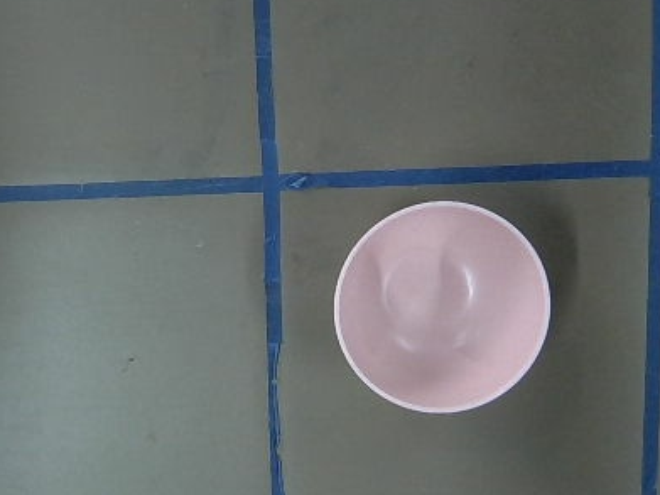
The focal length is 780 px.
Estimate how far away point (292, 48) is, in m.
0.471
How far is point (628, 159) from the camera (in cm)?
47.3
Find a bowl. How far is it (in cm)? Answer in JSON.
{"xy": [441, 293], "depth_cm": 48.3}
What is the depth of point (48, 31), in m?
0.475
